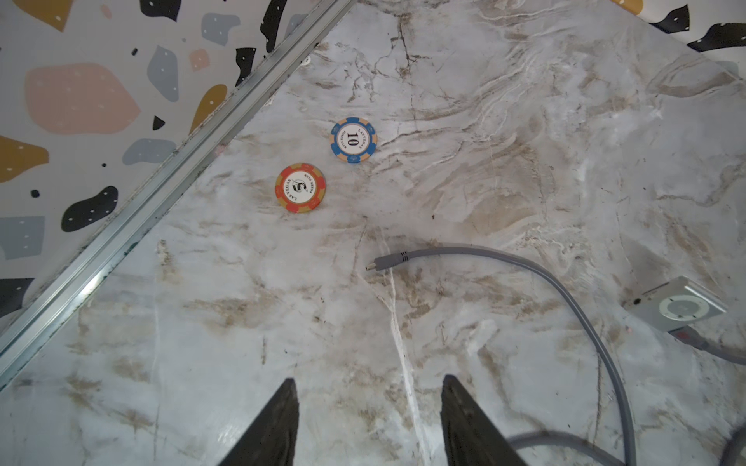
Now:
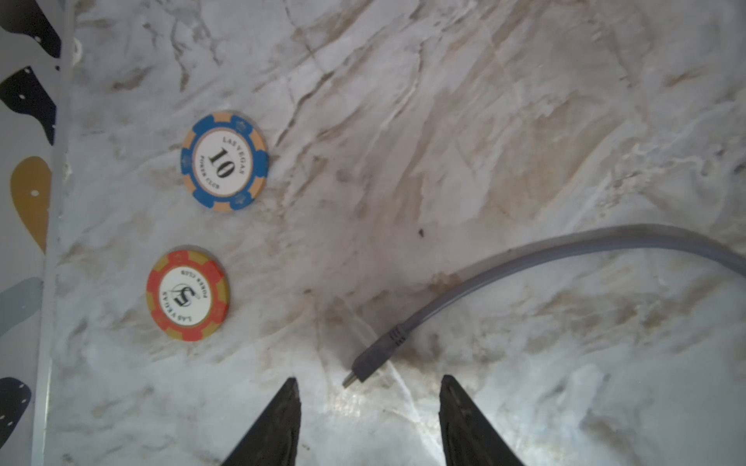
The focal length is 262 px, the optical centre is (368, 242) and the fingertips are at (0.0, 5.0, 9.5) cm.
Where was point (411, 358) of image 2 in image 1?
[403, 275]
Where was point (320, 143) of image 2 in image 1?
[402, 155]
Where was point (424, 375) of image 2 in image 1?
[407, 288]
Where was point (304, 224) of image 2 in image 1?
[378, 185]
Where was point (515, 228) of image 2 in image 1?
[477, 236]
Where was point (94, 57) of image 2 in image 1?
[313, 67]
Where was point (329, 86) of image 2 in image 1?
[416, 135]
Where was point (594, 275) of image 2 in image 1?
[506, 275]
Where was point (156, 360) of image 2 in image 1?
[260, 212]
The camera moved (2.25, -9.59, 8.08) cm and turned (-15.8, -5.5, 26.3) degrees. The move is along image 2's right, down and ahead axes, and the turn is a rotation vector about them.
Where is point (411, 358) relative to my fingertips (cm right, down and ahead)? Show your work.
Same point in image 1: (403, 275)
Lens distortion: small
With the camera's turn undone = (403, 275) rotated by (15.8, 5.5, -26.3) degrees = (424, 179)
Shift in y = 179 - 358 = -179 px
Pixels from centre = 179 - 242 = -63 px
Depth = (focal length * move down - pixels from centre * move ahead) / shift = (262 * (-9.59) - (-63) * 8.08) / (-179) = (-2512.58 - (-509.04)) / (-179) = -2003.54 / (-179) = 11.2 cm
Right of the camera: about 1.8 cm
Down from the camera: about 4.7 cm
From the fingertips = (right, down, depth) - fingertips = (1.8, 4.7, 11.2) - (0.0, 5.0, 9.5) = (1.8, -0.3, 1.7) cm
Between the fingers? no
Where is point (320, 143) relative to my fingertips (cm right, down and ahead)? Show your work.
Same point in image 1: (402, 155)
Lens distortion: small, but non-square pixels can throw off triangulation
Depth: about 11.5 cm
Right of the camera: about -2.1 cm
Down from the camera: about -4.1 cm
From the fingertips = (right, down, depth) - fingertips = (-2.1, -4.1, 11.5) - (0.0, 5.0, 9.5) = (-2.1, -9.1, 2.0) cm
Between the fingers? no
